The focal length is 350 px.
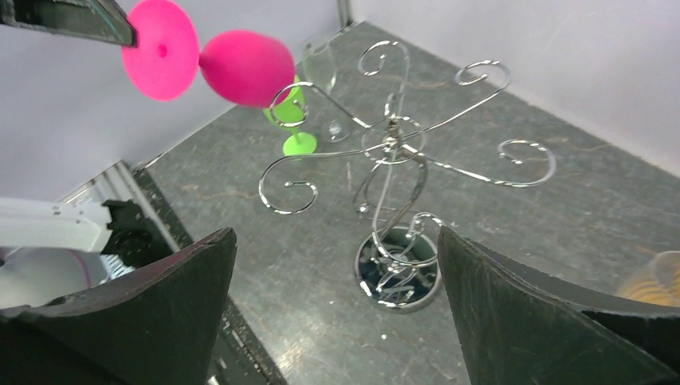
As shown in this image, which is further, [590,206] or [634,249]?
[590,206]

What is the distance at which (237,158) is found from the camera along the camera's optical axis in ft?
2.520

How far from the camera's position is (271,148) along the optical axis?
768 millimetres

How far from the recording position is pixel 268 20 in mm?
871

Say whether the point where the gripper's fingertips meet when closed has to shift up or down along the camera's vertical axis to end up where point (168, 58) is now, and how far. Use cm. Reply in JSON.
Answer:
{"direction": "up", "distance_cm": 12.2}

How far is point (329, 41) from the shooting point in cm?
95.5

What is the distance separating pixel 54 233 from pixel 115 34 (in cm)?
35.5

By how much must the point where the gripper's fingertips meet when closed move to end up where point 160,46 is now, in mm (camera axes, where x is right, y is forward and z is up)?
(-136, 117, 132)

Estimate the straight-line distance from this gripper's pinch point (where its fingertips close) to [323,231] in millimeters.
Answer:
492

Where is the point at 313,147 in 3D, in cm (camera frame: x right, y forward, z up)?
(-5.3, 74.8, 10.1)

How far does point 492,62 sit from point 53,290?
0.989 metres

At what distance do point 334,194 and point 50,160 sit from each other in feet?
1.992

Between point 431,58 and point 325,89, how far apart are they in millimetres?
347

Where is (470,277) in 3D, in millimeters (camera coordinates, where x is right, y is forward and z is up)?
(43, 112, -27)

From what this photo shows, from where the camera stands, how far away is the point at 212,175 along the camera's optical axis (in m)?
0.755

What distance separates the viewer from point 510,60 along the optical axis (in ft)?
2.343

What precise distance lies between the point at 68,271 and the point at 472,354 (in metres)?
0.811

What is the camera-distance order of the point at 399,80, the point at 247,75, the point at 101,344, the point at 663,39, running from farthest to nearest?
the point at 399,80
the point at 663,39
the point at 247,75
the point at 101,344

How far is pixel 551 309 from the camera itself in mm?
70

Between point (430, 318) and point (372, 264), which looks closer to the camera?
point (430, 318)

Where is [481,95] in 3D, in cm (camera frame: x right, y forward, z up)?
(31.4, 75.7, 21.7)

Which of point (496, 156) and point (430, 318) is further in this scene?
point (496, 156)

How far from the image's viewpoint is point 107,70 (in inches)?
27.49

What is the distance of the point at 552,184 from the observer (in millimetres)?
617

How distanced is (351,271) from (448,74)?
1.718ft

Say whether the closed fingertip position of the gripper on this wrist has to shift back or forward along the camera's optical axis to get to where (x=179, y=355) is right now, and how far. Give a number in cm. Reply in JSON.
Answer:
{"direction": "back", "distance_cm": 5.2}

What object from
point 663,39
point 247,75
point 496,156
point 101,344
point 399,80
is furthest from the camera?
point 399,80
